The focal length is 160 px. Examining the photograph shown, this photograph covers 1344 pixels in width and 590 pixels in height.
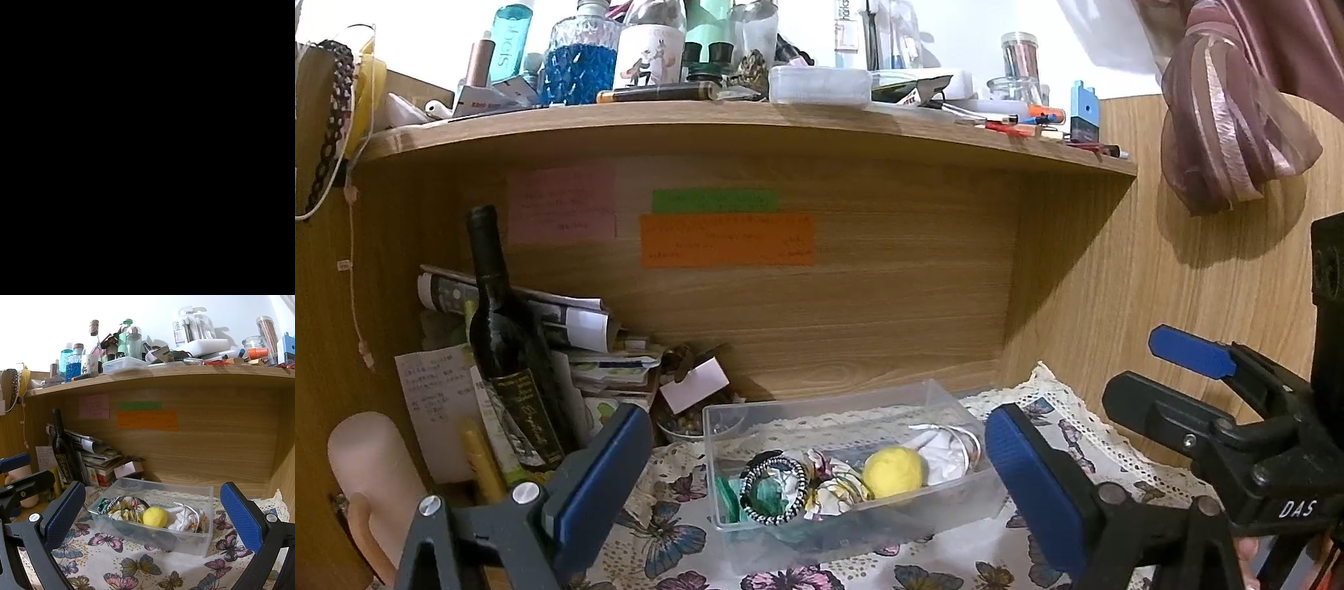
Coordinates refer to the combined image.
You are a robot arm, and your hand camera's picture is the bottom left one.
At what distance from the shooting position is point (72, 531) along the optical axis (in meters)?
0.32

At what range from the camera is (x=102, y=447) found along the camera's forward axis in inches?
21.27

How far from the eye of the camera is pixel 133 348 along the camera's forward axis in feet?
1.19

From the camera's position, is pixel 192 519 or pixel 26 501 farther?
pixel 26 501

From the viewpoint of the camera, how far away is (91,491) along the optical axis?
1.409 feet

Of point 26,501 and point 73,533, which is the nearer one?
point 73,533

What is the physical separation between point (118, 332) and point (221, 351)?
31.0 centimetres

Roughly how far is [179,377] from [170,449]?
0.916ft

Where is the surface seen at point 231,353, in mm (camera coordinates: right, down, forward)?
(140, -149, 215)

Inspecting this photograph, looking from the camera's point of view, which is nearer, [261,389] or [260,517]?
[260,517]

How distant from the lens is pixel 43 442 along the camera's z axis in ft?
1.68

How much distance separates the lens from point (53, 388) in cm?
34.2

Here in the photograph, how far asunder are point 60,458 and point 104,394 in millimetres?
265

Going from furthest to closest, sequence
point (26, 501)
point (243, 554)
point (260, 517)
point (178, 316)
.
1. point (26, 501)
2. point (178, 316)
3. point (243, 554)
4. point (260, 517)

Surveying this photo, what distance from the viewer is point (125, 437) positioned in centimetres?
55.0

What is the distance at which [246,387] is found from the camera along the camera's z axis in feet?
1.22

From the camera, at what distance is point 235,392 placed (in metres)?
0.39

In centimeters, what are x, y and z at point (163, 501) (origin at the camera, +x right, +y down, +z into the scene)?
(4.6, 17.1, 44.4)

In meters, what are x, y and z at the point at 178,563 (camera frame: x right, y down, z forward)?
(0.057, 0.232, 0.239)

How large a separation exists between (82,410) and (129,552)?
518 mm

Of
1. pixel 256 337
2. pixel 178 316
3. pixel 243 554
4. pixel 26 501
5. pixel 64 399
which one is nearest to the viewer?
pixel 243 554

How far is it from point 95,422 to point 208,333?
1.593 feet

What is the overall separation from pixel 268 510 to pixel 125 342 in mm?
592
